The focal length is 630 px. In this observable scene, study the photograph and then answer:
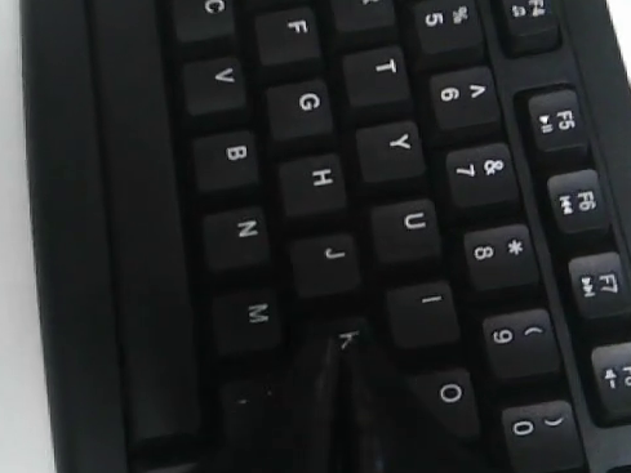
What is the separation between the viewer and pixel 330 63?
6.01 inches

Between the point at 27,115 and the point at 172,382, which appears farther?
the point at 27,115

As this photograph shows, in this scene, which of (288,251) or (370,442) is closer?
(370,442)

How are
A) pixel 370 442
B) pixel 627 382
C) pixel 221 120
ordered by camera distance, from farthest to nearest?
pixel 221 120
pixel 627 382
pixel 370 442

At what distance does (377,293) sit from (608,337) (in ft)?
0.16

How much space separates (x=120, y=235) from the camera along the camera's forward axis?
5.84 inches

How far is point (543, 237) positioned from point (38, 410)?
0.413 ft

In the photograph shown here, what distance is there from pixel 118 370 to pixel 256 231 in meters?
0.04

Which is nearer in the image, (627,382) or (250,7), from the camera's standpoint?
(627,382)

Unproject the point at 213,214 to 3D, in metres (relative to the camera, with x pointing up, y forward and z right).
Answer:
(0.005, 0.146, -0.023)

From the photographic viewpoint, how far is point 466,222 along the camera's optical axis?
142 millimetres

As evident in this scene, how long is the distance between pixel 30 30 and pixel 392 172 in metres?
0.10

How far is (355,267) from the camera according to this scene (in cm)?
14.0

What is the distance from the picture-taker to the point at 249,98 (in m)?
0.15

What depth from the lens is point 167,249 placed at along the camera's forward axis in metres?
0.15

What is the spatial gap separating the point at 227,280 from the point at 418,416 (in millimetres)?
68

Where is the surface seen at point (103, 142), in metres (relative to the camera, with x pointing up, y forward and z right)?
(0.022, 0.153, -0.050)

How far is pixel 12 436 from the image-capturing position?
0.513ft

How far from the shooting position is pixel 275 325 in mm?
140

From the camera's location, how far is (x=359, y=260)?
141 millimetres

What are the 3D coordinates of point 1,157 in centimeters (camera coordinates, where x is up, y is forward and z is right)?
(2.1, 17.1, -8.2)

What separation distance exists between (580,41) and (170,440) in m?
0.13

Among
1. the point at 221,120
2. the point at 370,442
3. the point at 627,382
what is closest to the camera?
the point at 370,442
